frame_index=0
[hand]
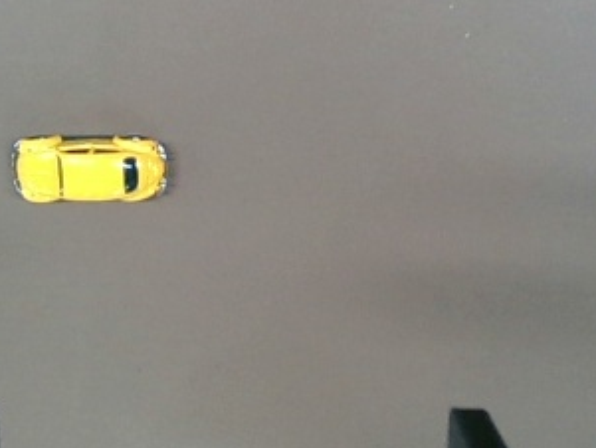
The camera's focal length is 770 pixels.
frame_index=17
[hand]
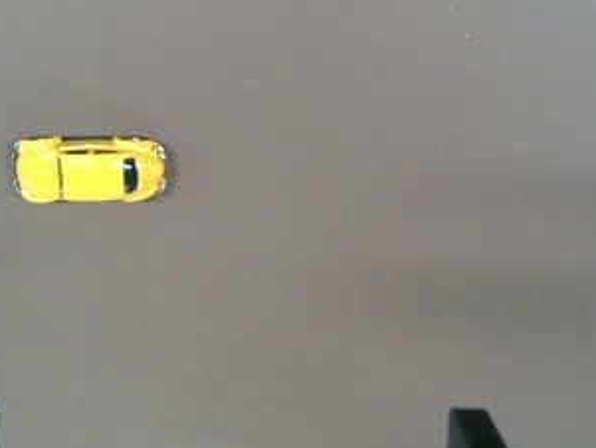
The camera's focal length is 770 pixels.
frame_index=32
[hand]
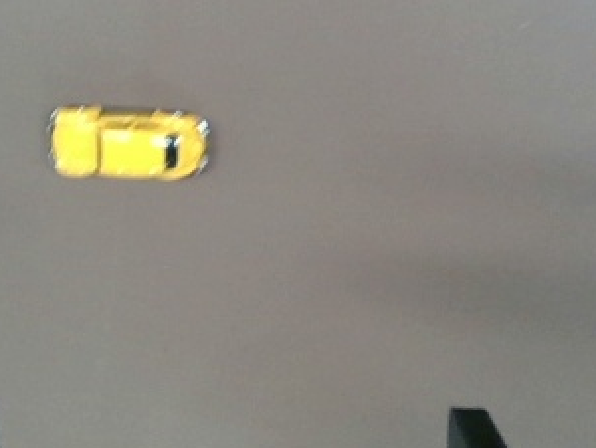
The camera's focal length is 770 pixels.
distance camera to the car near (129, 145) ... 0.512 m
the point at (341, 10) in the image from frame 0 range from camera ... 0.527 m
